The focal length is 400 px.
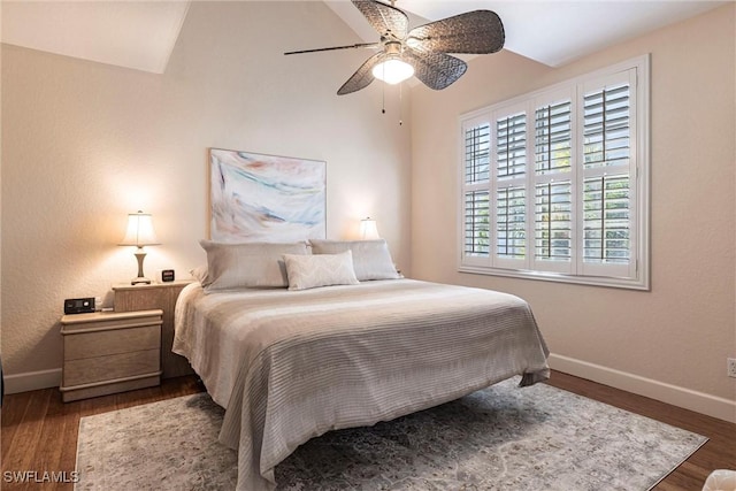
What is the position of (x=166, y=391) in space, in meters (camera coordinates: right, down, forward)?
(-1.53, 1.10, 3.00)

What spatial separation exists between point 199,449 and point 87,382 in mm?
1291

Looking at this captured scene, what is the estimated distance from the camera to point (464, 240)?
4.35 meters

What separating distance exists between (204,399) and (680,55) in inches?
161

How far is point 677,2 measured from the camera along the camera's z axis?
2.52 metres

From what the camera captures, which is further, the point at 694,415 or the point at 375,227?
the point at 375,227

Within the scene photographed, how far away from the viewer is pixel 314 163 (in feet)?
13.9

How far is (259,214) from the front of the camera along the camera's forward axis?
3.89 m

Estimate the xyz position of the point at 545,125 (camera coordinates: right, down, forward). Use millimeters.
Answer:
(1565, -1054, 3498)

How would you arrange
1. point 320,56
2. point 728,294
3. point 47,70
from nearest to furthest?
point 728,294
point 47,70
point 320,56

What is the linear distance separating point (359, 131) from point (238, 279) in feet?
8.00

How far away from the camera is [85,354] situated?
2811 millimetres

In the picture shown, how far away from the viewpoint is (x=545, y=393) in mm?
2902

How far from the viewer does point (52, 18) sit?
2.65 meters

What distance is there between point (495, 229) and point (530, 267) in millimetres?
541

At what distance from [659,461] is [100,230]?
4027 millimetres

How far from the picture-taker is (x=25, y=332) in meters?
2.99

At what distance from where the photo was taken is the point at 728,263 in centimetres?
252

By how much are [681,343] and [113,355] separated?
402cm

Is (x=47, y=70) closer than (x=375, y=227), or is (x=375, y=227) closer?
(x=47, y=70)

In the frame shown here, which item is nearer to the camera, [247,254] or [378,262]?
[247,254]

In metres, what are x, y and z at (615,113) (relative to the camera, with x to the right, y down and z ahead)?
(1.89, -1.01, 3.03)

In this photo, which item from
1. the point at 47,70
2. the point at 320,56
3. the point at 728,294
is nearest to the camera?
the point at 728,294
